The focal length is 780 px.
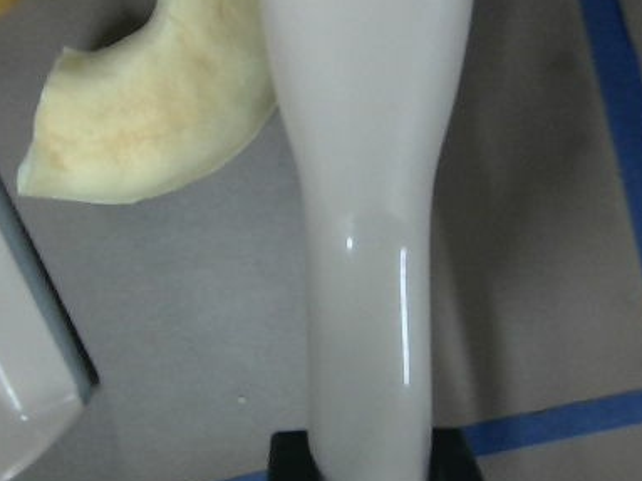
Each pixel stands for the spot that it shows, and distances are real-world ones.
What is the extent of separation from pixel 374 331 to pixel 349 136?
0.109ft

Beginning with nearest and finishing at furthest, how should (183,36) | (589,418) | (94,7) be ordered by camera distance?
(183,36)
(94,7)
(589,418)

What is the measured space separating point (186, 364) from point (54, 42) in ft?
0.302

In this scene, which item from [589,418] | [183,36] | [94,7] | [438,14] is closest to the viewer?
[438,14]

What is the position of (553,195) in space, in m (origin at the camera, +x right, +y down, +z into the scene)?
(0.057, -0.011, 0.192)

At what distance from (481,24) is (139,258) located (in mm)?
106

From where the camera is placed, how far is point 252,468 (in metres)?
0.224

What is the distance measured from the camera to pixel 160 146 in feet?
0.558

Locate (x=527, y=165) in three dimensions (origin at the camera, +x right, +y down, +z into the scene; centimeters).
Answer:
(5.0, -1.8, 19.0)

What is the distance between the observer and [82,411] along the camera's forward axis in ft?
0.731

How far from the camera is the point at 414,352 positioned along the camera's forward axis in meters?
0.134

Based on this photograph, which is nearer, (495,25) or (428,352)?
(428,352)

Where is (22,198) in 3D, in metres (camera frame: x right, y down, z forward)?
(-0.079, -0.011, 0.204)

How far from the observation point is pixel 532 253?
19.7 cm

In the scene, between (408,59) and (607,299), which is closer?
(408,59)

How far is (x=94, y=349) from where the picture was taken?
0.216 meters

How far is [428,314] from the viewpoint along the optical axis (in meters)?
0.136

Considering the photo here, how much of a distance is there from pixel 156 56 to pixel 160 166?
0.024 m

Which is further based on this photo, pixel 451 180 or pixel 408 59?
pixel 451 180

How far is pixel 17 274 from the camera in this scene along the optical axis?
0.684 feet

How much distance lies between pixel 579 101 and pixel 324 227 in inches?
3.34

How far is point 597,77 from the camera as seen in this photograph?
183 millimetres
